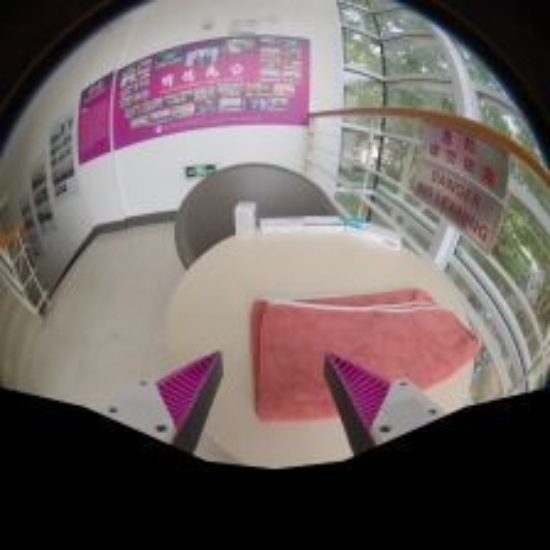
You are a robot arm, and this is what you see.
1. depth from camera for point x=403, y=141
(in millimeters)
1682
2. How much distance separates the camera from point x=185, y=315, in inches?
12.3
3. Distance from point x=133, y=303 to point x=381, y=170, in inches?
117.2
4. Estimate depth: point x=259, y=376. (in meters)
0.229
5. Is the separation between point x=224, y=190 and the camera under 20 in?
no
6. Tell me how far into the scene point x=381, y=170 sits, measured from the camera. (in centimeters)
225.6
